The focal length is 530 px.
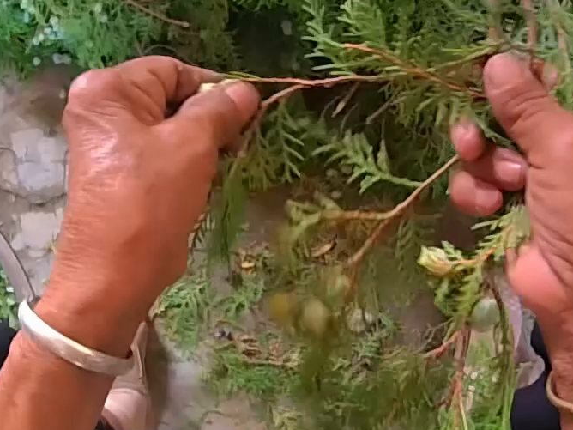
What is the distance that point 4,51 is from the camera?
712 millimetres

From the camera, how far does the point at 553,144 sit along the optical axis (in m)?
0.167

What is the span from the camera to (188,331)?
657mm

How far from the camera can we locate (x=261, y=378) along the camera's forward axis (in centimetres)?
65.4

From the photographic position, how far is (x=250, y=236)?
680 mm

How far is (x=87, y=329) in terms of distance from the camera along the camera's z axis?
0.598ft
